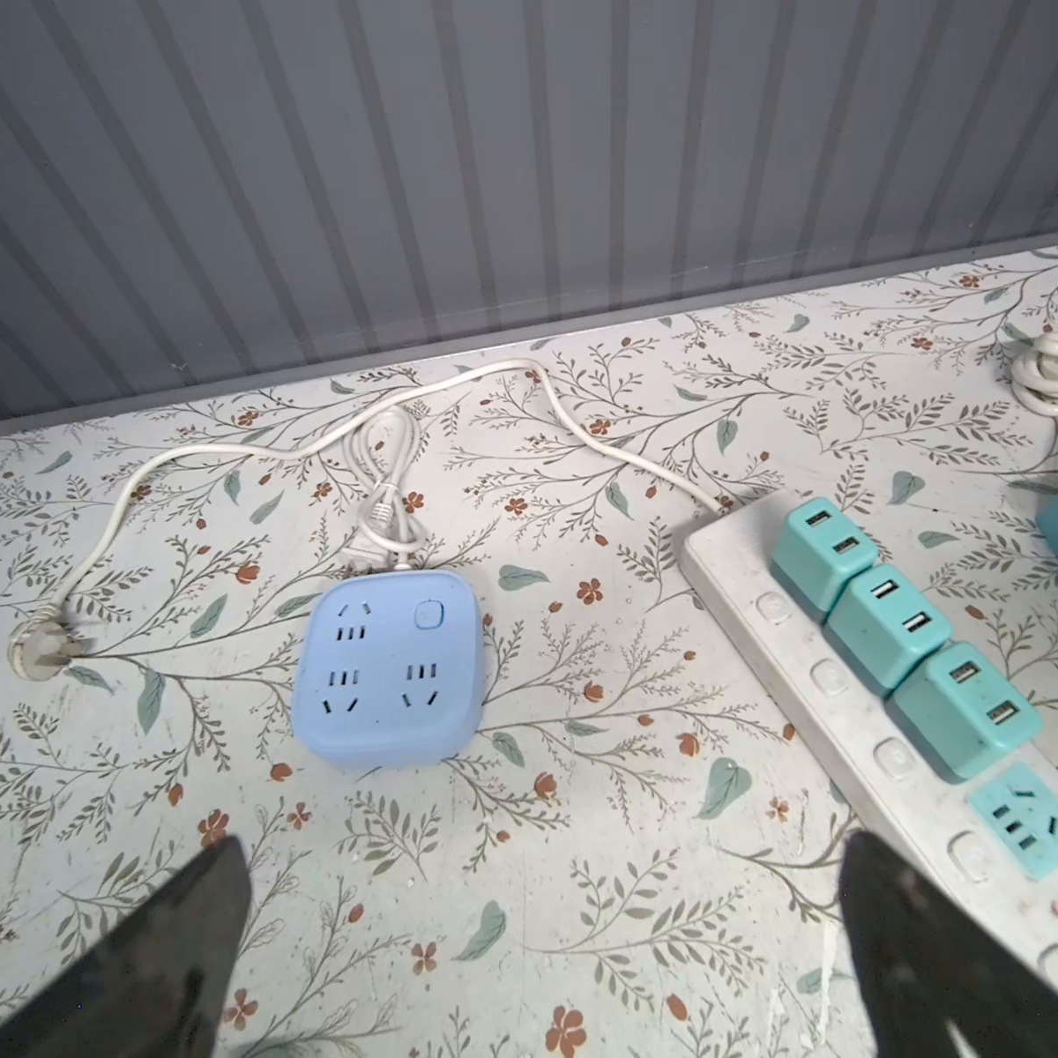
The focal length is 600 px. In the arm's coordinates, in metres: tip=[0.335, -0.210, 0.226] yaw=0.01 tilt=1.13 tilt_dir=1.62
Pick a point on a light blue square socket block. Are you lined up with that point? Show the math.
Light blue square socket block: at (885, 622)
Spot straight below the gripper: (580, 971)
Gap right in the picture ~ 0.141 m
Gap up in the picture ~ 0.111 m
Picture right, in the arm's axes = (cos(yaw), sin(yaw)) = (cos(0.01), sin(0.01)) = (1.000, 0.010)
Picture up, in the arm's axes = (-sin(yaw), cos(yaw)) = (-0.010, 1.000)
Move = gap right * picture right + gap up * picture up = 0.141 * (1.000, 0.010) + 0.111 * (-0.010, 1.000) = (0.140, 0.112) m
Target = tip + move = (0.335, -0.210) + (0.140, 0.112) = (0.475, -0.098) m
Length of the move = sqrt(0.140**2 + 0.112**2) = 0.179 m
Lined up (within 0.02 m)? 0.179 >= 0.02, so no
